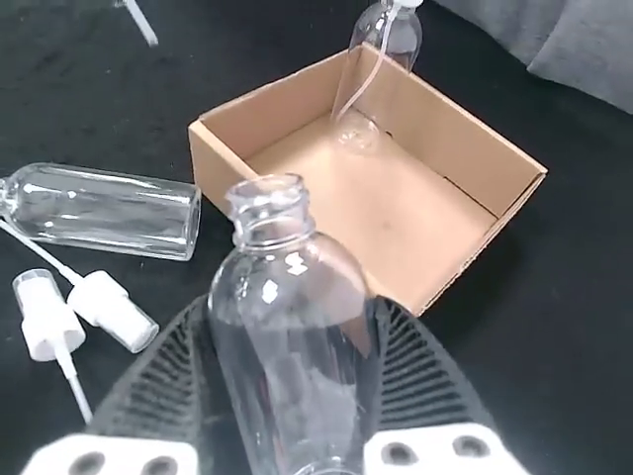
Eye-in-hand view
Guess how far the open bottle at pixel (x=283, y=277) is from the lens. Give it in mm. 125 mm
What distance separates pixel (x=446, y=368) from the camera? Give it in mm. 108 mm
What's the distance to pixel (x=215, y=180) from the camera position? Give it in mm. 255 mm
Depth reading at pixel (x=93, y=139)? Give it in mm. 302 mm
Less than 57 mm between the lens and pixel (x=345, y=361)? no
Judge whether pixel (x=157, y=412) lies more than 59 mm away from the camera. yes
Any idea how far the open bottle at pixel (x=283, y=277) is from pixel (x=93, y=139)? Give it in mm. 237 mm
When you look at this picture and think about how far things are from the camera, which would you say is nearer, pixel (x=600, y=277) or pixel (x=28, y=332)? pixel (x=28, y=332)
